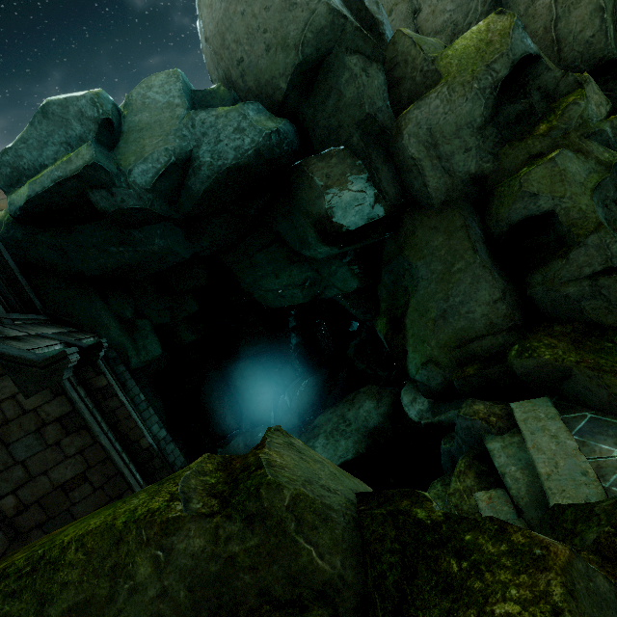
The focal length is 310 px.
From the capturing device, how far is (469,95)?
8203 millimetres

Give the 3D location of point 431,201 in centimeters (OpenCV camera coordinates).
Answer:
(370, -323, 928)

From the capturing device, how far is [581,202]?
7.17m

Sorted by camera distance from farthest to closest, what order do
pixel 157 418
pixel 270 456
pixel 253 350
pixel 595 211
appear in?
pixel 253 350 → pixel 157 418 → pixel 595 211 → pixel 270 456

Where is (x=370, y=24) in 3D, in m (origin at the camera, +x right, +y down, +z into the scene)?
(2.01, -9.18, 9.98)

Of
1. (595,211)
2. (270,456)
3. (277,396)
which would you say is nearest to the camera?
(270,456)

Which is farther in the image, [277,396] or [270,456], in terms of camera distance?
[277,396]

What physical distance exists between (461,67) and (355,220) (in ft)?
15.8

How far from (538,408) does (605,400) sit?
1219 millimetres

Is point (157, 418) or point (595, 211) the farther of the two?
point (157, 418)

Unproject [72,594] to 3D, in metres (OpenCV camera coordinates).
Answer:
(-1.52, 1.84, 1.99)

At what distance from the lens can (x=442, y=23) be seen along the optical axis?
35.7 feet

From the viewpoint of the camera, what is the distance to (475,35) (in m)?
8.43

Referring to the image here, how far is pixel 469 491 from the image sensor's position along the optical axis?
7016 mm

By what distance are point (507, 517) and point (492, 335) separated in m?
4.45

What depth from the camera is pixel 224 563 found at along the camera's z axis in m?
2.23

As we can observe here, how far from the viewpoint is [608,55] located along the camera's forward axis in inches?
357

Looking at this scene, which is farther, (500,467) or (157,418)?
(157,418)

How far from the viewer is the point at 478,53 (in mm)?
8203

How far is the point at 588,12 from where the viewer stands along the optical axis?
28.6ft

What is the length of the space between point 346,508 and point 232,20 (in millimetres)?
11488

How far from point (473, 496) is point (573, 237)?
6345mm

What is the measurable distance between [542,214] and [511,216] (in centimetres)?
64
